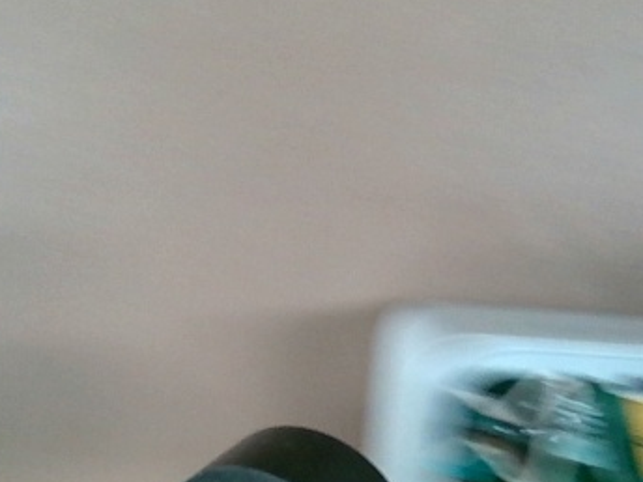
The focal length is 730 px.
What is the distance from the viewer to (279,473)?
12.3 centimetres

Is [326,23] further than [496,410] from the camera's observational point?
Yes

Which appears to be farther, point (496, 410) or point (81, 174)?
point (81, 174)

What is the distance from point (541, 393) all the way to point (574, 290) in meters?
0.118

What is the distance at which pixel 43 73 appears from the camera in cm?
32.2

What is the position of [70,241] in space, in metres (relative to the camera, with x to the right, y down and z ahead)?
(-0.112, 0.001, 0.328)

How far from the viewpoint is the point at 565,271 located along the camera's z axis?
334 mm

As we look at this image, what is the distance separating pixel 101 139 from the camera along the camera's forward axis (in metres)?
0.325

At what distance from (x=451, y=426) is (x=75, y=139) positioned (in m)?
0.208

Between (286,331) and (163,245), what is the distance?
68 mm

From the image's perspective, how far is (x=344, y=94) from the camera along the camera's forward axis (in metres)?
0.326

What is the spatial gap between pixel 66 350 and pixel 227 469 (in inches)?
8.98

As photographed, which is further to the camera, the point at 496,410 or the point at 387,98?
the point at 387,98

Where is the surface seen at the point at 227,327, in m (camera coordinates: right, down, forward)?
(-0.043, 0.040, 0.332)

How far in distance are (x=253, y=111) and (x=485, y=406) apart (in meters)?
0.169

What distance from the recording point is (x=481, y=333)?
23.2 centimetres

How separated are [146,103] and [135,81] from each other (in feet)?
0.034

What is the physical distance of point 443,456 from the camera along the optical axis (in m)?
0.220

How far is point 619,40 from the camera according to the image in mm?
328

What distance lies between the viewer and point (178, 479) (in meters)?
0.336

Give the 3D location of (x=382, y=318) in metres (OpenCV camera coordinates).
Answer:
(0.028, 0.036, 0.332)
